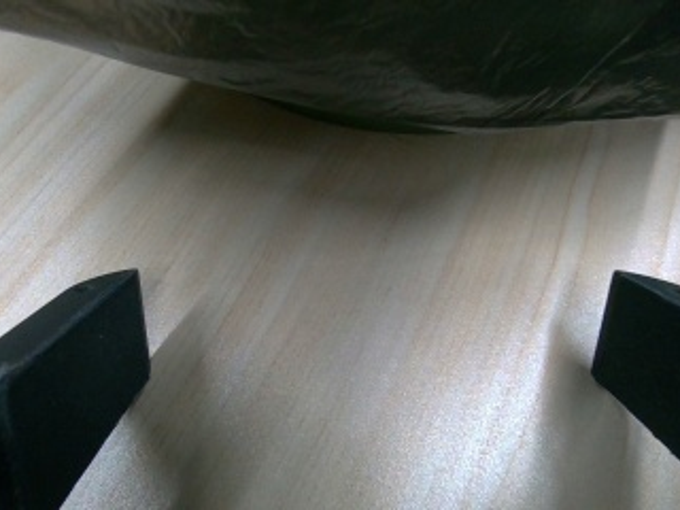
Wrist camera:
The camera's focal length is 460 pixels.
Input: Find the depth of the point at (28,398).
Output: 5.5cm.
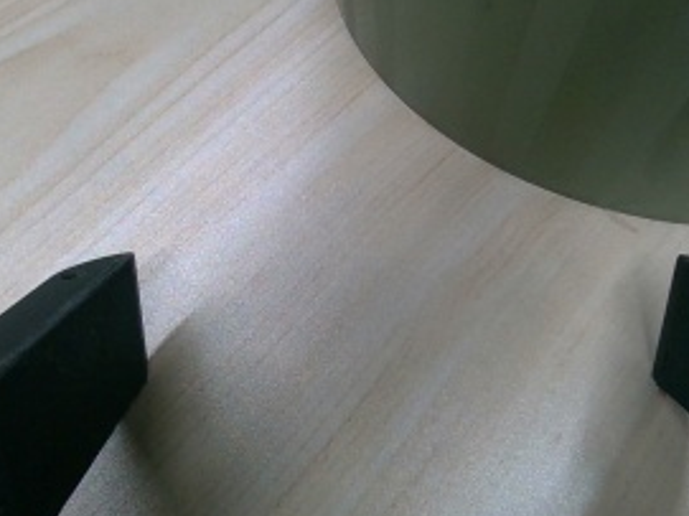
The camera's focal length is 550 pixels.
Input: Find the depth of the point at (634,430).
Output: 9.4cm.
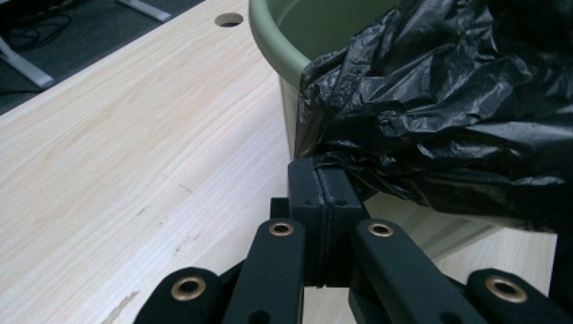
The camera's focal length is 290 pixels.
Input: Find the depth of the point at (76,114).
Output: 36.7cm.
